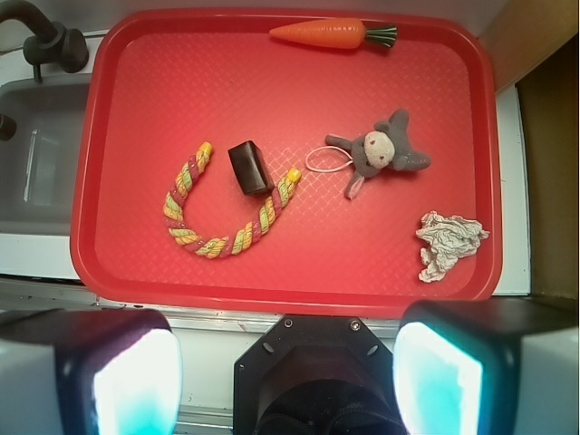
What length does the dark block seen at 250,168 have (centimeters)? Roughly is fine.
around 4cm
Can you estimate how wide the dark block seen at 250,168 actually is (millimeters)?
around 26mm
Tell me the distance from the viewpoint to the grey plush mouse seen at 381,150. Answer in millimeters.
around 252mm
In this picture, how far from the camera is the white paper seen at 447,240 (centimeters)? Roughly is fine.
around 26cm
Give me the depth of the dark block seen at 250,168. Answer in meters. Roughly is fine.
around 0.25m
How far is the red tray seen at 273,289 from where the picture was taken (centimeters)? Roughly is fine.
around 28cm
